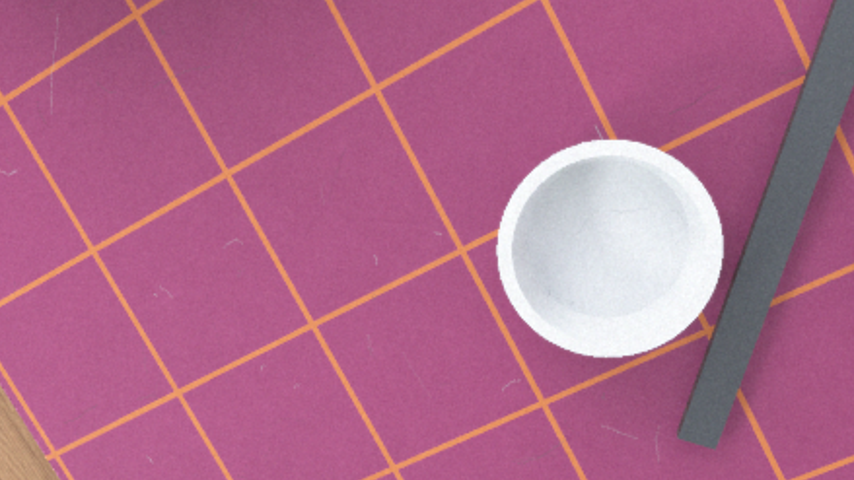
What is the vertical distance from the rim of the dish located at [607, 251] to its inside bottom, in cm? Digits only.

1.6

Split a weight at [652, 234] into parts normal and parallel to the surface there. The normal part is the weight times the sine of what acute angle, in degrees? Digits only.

90

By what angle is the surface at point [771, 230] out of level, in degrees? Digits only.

0

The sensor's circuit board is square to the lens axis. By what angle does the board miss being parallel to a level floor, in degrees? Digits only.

15

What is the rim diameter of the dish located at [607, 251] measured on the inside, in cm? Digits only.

5.2

